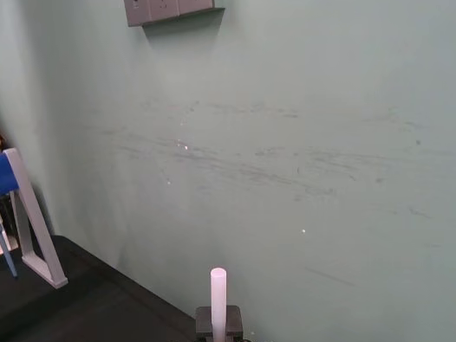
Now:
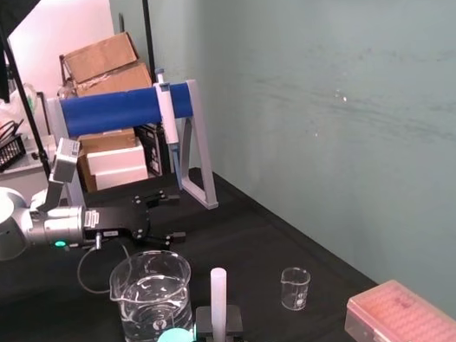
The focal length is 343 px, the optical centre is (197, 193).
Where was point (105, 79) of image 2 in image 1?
out of view
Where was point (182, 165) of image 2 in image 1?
[23, 240]
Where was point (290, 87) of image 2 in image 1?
[137, 138]
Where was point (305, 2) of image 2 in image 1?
[134, 57]
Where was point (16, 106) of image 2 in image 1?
out of view
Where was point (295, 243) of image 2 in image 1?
[150, 313]
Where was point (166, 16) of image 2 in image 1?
[4, 67]
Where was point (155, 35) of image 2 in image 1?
out of view
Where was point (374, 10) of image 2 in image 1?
[193, 66]
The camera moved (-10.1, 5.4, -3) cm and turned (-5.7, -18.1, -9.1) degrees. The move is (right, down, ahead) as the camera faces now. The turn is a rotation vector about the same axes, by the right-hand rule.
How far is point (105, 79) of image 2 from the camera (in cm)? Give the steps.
In image 1: out of view, so can't triangulate
Depth by eye ≈ 180.0 cm
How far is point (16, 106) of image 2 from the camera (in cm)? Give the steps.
In image 1: out of view, so can't triangulate
Depth by eye ≈ 138.4 cm
